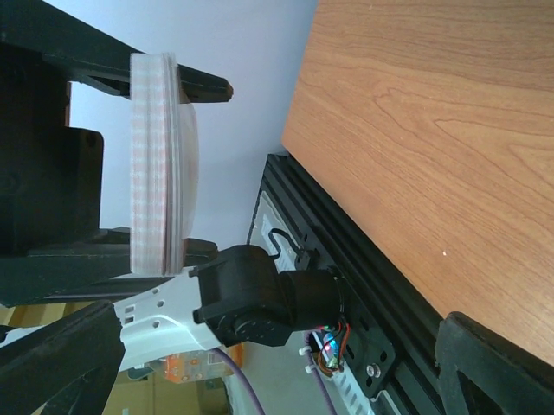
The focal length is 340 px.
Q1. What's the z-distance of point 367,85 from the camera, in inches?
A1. The depth is 13.5 in.

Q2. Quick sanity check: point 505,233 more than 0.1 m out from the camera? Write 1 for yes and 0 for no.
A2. 1

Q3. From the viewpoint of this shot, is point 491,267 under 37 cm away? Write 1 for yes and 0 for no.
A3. 1

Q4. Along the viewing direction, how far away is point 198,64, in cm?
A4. Point 198,64 sits about 48.5 cm away.

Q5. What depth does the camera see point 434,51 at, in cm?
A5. About 26.8 cm.

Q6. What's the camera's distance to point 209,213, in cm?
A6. About 62.6 cm.

